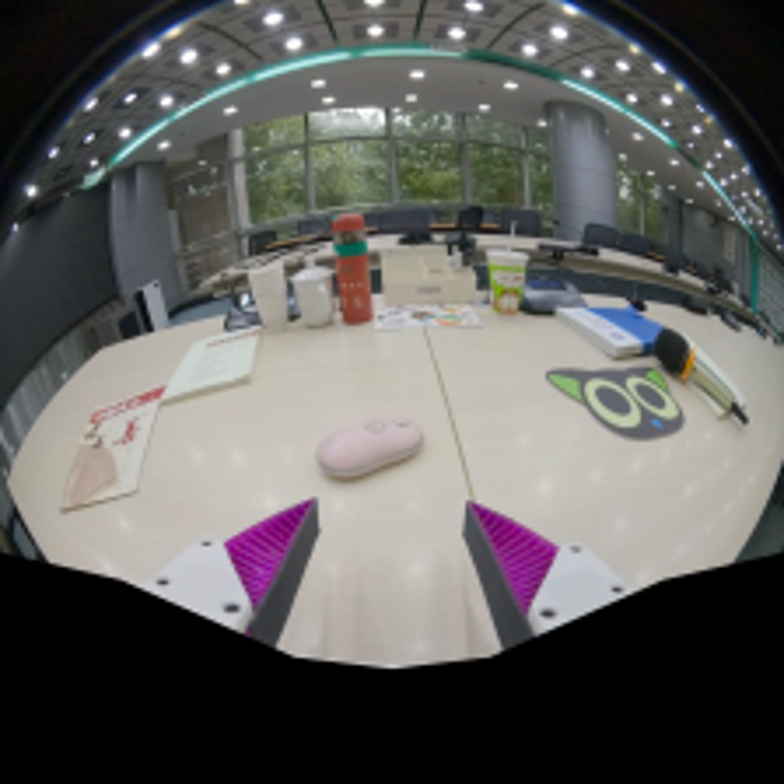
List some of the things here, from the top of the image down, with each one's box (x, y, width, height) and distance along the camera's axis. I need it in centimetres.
- red bottle: [332, 214, 42, 112]; 51.5 cm
- beige storage box: [382, 245, 94, 59]; 69.1 cm
- green snack cup: [486, 252, 42, 63]; 53.6 cm
- white mug: [290, 266, 42, 60]; 55.3 cm
- sticker sheet: [374, 304, 109, 25]; 62.4 cm
- white notebook: [556, 308, 88, 49]; 50.8 cm
- white notebook: [164, 326, 95, 76]; 49.4 cm
- cat face mouse pad: [546, 368, 136, 73]; 32.7 cm

